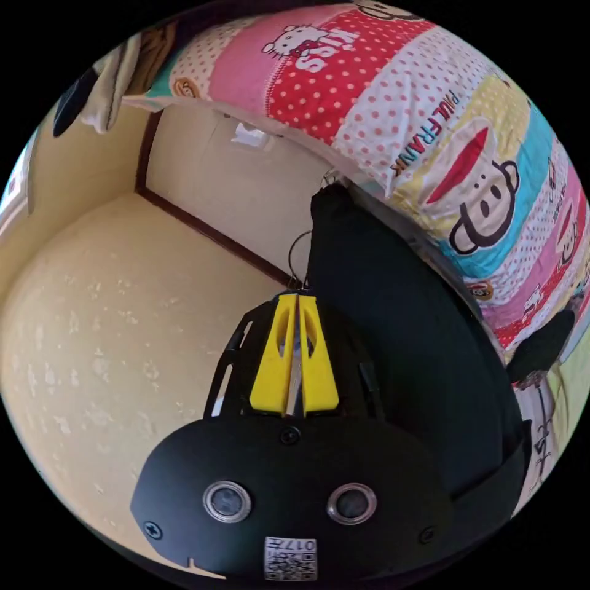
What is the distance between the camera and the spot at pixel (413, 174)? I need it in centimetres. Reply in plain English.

About 12.2 centimeters.

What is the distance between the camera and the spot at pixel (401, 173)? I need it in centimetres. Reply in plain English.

About 12.9 centimeters.

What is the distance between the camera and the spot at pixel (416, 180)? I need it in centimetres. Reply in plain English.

About 12.5 centimeters.

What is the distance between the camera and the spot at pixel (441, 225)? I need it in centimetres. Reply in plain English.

About 14.7 centimeters.

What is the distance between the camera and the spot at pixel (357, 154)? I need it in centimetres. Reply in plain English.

About 13.5 centimeters.

